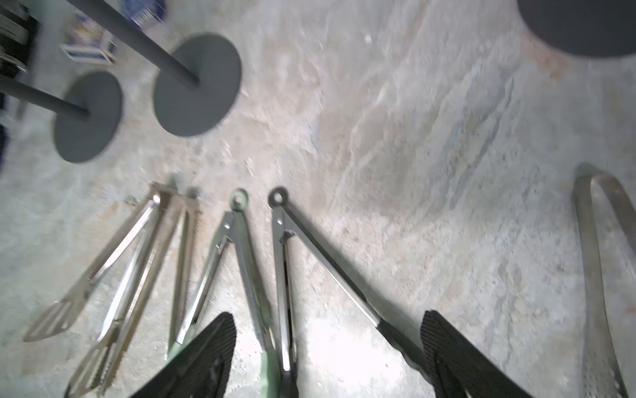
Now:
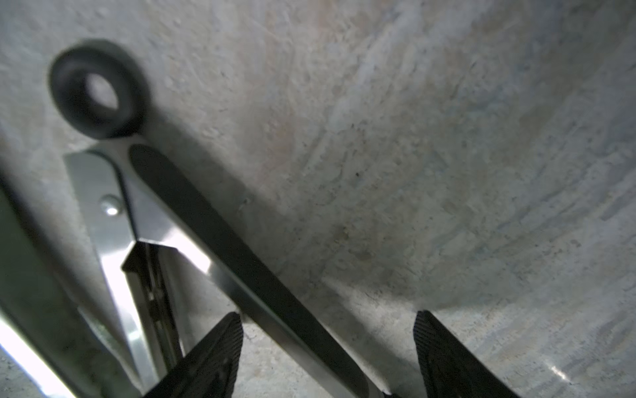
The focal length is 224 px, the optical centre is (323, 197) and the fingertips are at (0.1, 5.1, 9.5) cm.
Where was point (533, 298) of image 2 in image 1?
[443, 253]
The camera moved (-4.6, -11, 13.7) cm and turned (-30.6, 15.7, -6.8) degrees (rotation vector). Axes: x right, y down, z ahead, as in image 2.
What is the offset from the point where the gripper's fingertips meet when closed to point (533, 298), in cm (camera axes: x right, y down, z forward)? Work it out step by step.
Match in image 1: (443, 253)
Lens distortion: small
Corrected for the turn = (443, 253) rotated by (30.6, -15.7, 6.8) degrees = (372, 140)
Parallax in x = 372 − 533 = -161 px
Pixels from centre = 372 − 323 = 49 px
Depth = (focal length × move right − pixels from centre × move ahead) / parallax = (224 × (-4.6) − 49 × 13.7) / (-161) = (-1030.4 − 671.3) / (-161) = -1701.7 / (-161) = 10.6 cm
Right of the camera ≈ 10.0 cm
Down from the camera ≈ 4.5 cm
From the fingertips = (right, down, depth) − fingertips = (10.0, 4.5, 10.6) − (0.1, 5.1, 9.5) = (9.9, -0.6, 1.1) cm
Between the fingers? no
